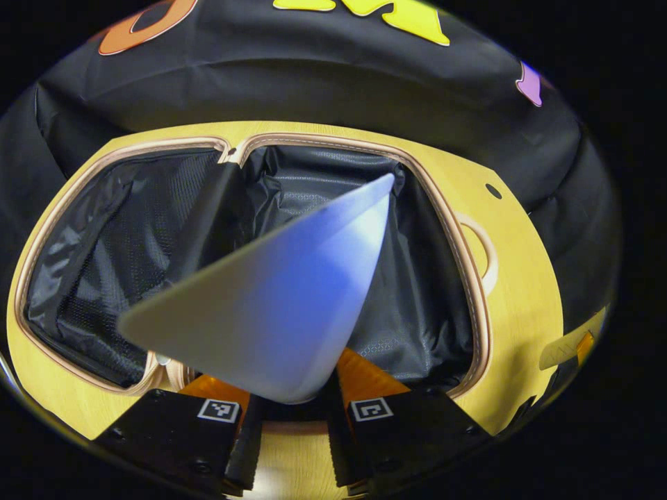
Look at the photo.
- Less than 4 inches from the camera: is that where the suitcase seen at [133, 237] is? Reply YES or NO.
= NO
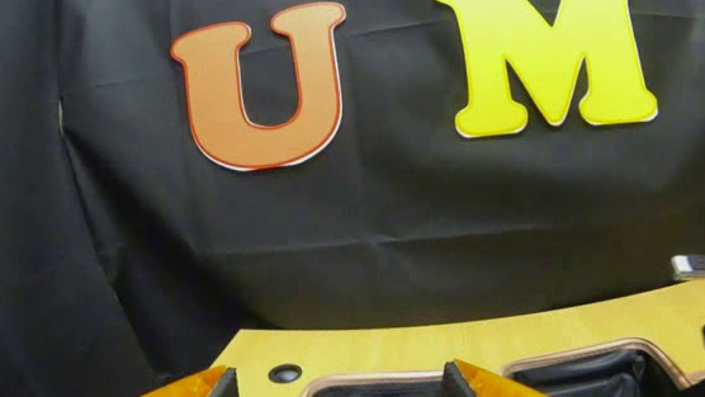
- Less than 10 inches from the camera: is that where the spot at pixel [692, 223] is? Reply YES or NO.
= NO
